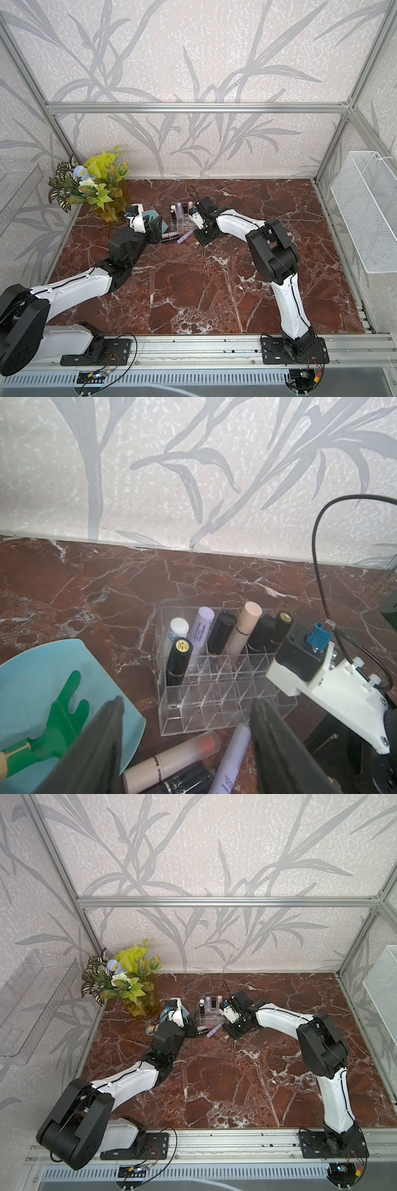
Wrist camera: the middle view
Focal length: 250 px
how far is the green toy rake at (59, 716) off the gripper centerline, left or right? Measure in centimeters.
Left: 11.6 cm
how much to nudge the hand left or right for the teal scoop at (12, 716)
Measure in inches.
Left: 6.3 in
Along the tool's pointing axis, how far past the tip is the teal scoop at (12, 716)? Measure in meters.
~0.089 m
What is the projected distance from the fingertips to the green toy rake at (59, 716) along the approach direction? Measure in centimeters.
~8.9 cm
